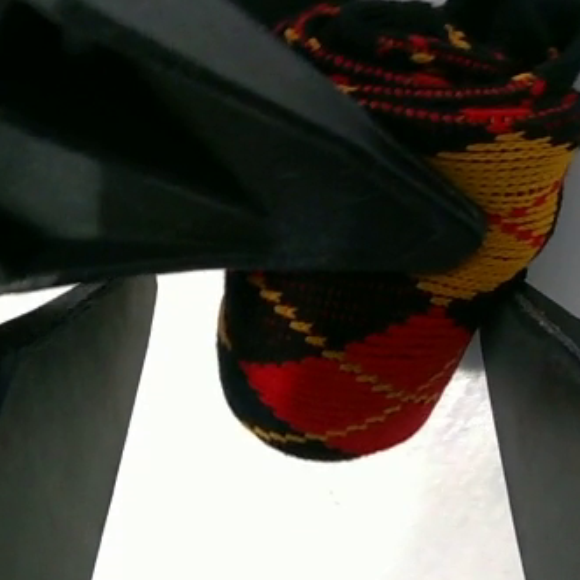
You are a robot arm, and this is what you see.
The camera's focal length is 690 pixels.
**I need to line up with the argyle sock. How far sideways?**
Right by 0.5 cm

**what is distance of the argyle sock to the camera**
12.2 cm

